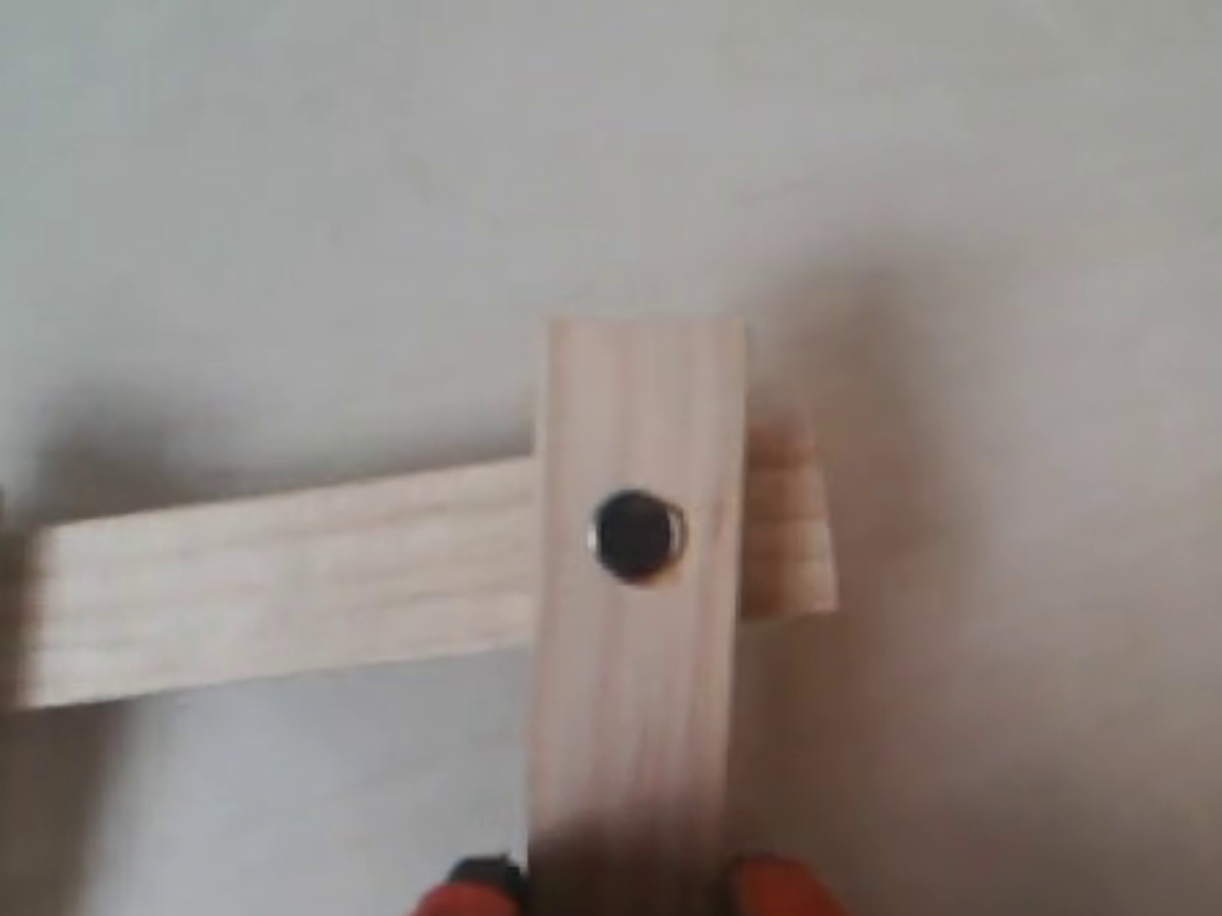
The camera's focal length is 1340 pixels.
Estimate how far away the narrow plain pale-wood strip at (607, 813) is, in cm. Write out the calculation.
Physical size ≈ 1.5 cm
Edges: (532, 811), (723, 817)
Size in the image = sqrt((723 - 532)^2 + (817 - 811)^2) = 191 px
Depth = focal length * physical size / size in the image = 1340 * 1.5 / 191 = 10.5 cm
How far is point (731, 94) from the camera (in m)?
0.132
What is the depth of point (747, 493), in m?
0.117
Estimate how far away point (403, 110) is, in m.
0.137
